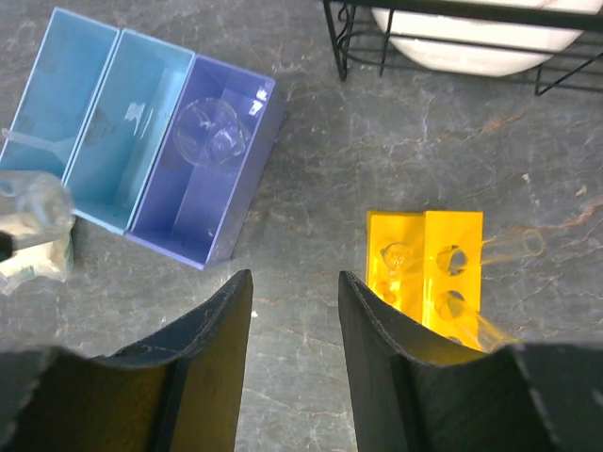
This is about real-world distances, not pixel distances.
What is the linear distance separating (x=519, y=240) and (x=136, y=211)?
34.2 centimetres

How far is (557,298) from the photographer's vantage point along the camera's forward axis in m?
0.328

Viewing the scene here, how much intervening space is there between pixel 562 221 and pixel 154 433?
0.379 meters

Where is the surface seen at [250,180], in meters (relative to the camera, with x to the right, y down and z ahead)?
(-0.045, -0.043, 0.337)

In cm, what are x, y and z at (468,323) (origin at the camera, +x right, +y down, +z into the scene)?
(11.1, 6.4, 24.1)

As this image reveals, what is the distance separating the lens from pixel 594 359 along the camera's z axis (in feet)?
0.111

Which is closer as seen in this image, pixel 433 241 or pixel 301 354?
pixel 433 241

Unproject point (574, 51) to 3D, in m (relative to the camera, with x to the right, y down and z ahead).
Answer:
(0.245, -0.157, 0.325)

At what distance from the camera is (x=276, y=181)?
0.371 meters

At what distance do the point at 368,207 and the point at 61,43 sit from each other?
0.331 meters

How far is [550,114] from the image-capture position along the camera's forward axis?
333 millimetres

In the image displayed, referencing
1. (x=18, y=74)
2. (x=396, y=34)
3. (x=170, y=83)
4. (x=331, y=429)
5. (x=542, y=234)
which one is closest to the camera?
(x=396, y=34)

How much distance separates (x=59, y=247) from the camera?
0.376 metres

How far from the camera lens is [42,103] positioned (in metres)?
0.352

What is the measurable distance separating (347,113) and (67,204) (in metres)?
0.253

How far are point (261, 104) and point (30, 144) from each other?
9.04 inches

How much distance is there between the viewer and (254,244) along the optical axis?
373mm

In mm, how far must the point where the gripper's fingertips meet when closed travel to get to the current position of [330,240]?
214

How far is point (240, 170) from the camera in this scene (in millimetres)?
302

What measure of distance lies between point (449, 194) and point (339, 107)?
0.135 metres

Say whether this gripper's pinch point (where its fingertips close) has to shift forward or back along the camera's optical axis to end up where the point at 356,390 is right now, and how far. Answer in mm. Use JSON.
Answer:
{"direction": "back", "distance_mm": 46}

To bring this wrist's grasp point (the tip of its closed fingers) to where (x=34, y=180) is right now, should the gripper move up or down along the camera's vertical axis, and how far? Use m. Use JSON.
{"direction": "up", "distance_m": 0.048}

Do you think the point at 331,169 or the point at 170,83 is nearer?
the point at 331,169

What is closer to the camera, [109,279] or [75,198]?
[75,198]

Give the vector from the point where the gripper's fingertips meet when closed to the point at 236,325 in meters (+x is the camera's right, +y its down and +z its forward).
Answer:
(-0.017, 0.008, -0.042)

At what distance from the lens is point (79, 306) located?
0.402 meters

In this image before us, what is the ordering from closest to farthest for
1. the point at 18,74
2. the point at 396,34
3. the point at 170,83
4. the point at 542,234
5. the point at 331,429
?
the point at 396,34 < the point at 542,234 < the point at 331,429 < the point at 170,83 < the point at 18,74
